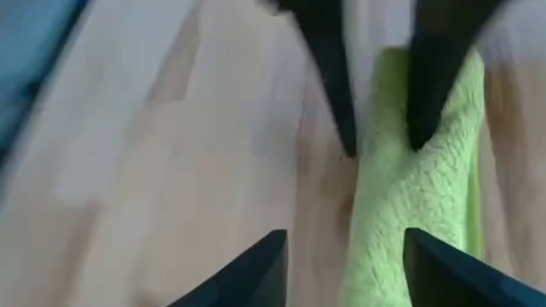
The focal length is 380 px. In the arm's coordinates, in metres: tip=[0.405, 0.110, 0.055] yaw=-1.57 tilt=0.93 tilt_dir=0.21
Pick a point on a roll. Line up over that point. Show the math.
Roll: at (394, 284)
Where the gripper would land: (369, 287)
Offset right in the picture: about 0.009 m
Offset up in the picture: about 0.001 m
Picture right, in the arm's axes = (cos(yaw), sin(yaw)) = (cos(-1.57), sin(-1.57)) = (0.001, -1.000)
Picture up, in the arm's axes = (-sin(yaw), cos(yaw)) = (1.000, 0.001)
Move = offset right * picture right + offset up * picture up = 0.009 * (0.001, -1.000) + 0.001 * (1.000, 0.001) = (0.001, -0.009) m
New position = tip + move = (0.405, 0.110) + (0.001, -0.009) = (0.406, 0.101) m
Length of the move = sqrt(0.001^2 + (-0.009)^2) = 0.009 m
Lined up already (within 0.02 m)? 0.009 < 0.02, so yes
